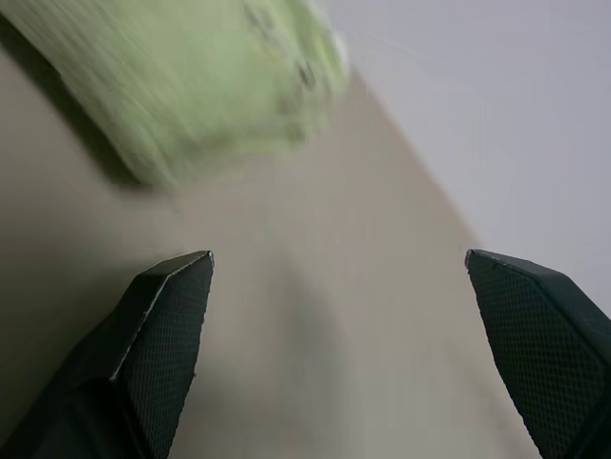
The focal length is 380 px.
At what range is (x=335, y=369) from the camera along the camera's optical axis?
0.444 feet

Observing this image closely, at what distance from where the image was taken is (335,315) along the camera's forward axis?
0.151 meters

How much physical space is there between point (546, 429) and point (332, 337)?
8.3 centimetres

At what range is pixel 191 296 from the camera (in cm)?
8.4

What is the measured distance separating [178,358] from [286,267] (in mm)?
69

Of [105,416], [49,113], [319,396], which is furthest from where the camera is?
[319,396]

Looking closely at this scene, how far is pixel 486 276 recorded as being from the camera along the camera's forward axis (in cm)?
9.3

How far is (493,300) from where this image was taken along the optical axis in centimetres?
8.9

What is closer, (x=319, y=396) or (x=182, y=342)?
(x=182, y=342)

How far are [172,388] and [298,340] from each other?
0.192ft

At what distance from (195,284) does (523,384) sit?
0.073 m

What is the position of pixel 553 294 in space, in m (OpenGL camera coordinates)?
(0.046, -0.012, -0.069)

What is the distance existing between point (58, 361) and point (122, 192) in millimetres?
41

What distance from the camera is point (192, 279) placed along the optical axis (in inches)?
3.34

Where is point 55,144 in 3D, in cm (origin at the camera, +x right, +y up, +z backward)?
(-5.7, 2.0, -8.6)

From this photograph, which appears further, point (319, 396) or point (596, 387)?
point (319, 396)

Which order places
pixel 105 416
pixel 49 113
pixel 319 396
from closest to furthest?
1. pixel 105 416
2. pixel 49 113
3. pixel 319 396

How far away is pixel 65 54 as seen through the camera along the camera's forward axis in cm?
8.4

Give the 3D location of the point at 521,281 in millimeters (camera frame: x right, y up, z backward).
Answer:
(45, -11, -78)

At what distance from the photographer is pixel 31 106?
84 mm

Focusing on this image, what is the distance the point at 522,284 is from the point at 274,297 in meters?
0.075

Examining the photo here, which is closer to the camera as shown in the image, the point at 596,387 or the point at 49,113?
the point at 596,387

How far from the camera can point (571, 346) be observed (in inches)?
2.45
